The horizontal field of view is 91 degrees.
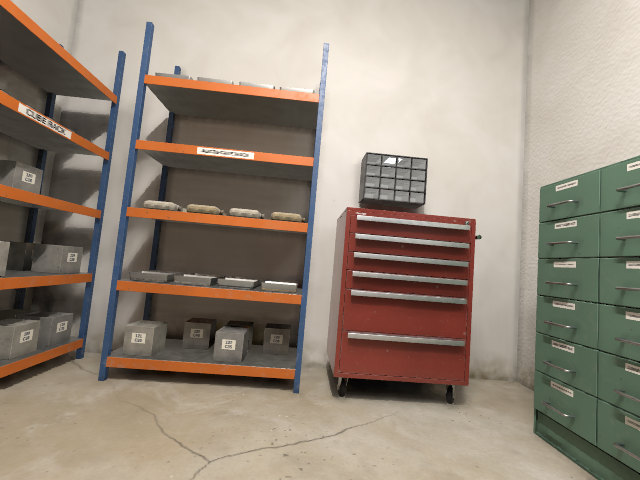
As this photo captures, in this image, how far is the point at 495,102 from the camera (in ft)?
7.355

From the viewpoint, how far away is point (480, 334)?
83.18 inches

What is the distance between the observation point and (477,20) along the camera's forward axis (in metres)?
2.281

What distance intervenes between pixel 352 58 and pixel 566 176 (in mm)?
1554

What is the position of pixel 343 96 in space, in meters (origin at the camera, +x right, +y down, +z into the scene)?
(0.163, -0.994, 2.181)

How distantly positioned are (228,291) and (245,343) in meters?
0.316

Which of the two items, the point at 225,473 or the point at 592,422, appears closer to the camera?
the point at 225,473

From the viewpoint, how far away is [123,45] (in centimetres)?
212.0

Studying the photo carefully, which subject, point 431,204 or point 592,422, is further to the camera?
point 431,204

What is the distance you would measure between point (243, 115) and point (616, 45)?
6.743 feet

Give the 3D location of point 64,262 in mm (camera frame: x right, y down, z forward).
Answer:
(-1379, 121, 1700)

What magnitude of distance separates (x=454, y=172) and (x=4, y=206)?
2724mm

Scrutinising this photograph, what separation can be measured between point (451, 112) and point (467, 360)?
164.3 cm

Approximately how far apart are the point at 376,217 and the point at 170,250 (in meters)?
1.345

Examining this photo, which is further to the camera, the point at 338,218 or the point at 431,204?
the point at 431,204

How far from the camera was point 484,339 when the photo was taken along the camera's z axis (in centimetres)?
211.2

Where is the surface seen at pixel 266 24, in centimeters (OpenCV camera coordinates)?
(-37.2, -149.7, 218.8)

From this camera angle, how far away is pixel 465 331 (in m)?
1.594

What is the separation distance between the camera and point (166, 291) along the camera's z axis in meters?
1.610

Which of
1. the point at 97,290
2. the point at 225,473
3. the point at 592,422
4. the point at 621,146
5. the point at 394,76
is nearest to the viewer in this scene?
the point at 225,473

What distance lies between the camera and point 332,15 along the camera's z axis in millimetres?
2220

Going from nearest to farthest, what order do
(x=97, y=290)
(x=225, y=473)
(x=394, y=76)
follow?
(x=225, y=473), (x=97, y=290), (x=394, y=76)

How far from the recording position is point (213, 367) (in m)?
1.596
